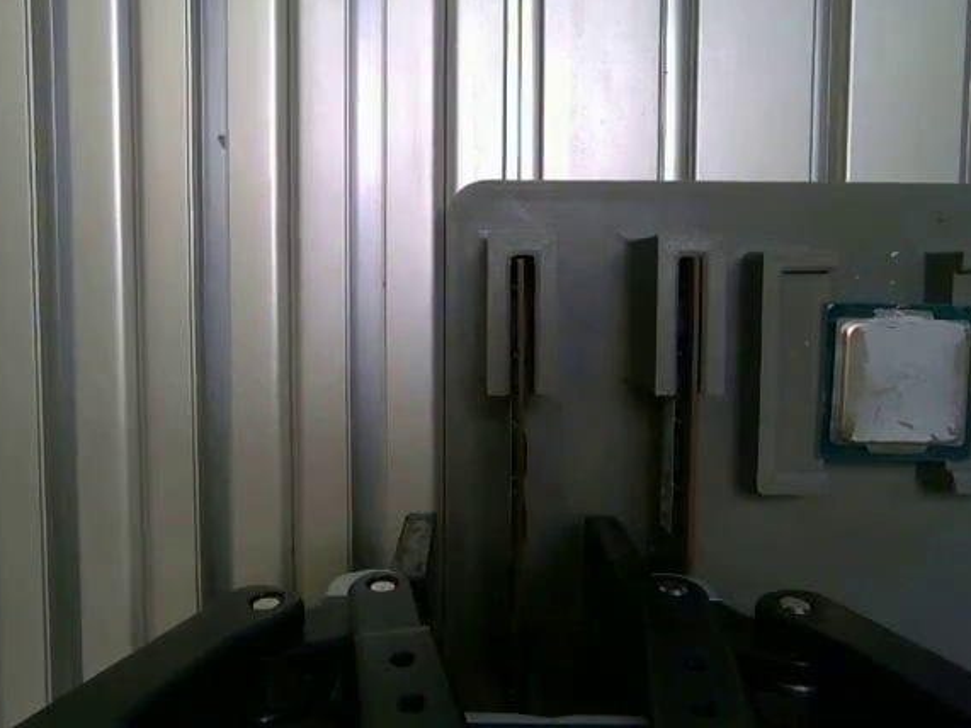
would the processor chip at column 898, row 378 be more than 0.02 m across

yep

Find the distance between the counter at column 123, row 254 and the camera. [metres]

Its depth is about 0.169 m.

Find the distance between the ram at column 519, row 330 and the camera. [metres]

Estimated at 0.143 m.

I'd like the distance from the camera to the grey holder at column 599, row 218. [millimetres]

Depth: 160 mm.

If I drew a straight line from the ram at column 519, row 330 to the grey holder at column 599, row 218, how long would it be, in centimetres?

Just about 3.8 cm.

